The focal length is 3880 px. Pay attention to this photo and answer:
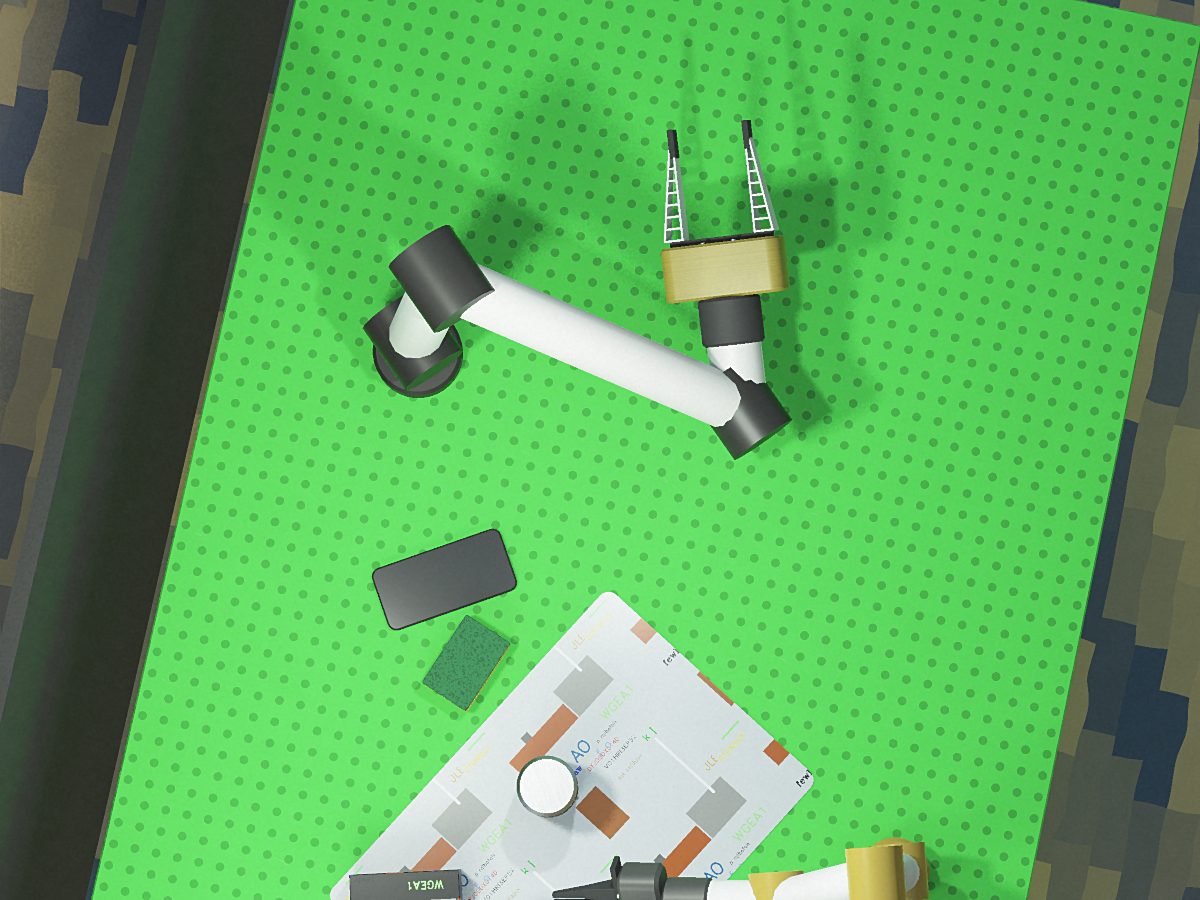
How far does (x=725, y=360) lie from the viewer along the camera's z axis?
4.166m

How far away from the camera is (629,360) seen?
4.079 metres

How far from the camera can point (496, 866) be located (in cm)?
430.5

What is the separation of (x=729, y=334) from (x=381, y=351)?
38.2 centimetres

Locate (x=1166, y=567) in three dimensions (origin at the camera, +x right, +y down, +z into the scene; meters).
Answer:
(0.741, 0.154, 5.081)

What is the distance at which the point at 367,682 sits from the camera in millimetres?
4327

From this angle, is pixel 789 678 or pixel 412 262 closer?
pixel 412 262

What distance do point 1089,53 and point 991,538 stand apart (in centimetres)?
56.3

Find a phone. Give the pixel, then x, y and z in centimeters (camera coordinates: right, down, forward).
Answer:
(444, 579), at (-17.3, 14.4, 433.0)

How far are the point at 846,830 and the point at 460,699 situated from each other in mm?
452

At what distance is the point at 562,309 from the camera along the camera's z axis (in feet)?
13.242

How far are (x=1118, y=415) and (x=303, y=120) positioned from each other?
0.976 m

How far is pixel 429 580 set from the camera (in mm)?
4330

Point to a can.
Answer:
(547,786)

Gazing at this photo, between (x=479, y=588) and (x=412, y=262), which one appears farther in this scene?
(x=479, y=588)

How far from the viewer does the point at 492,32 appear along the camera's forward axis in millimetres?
4401

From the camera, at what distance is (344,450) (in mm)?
4353

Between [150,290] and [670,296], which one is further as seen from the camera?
[150,290]

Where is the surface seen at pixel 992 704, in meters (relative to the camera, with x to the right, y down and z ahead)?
(0.437, 0.283, 4.323)
